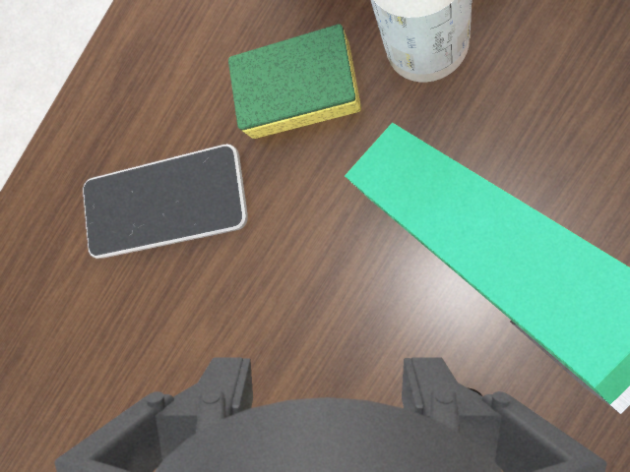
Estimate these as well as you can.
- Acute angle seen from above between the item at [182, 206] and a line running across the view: 9 deg
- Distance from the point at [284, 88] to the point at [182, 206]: 13 cm
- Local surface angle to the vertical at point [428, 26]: 0 deg
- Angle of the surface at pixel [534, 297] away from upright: 58 deg
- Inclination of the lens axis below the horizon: 74 deg
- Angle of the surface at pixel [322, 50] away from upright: 90 deg
